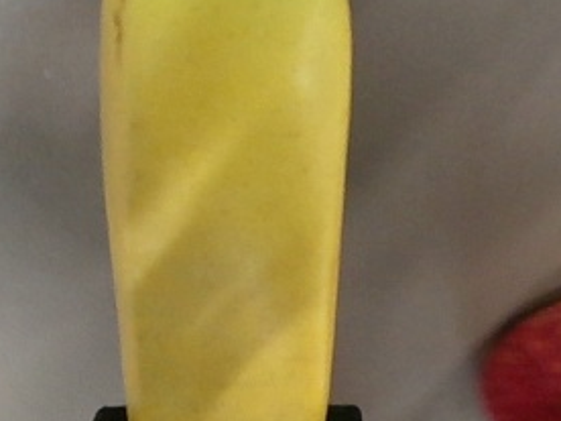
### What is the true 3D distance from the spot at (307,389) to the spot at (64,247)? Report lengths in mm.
84 mm

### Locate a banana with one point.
(228,165)

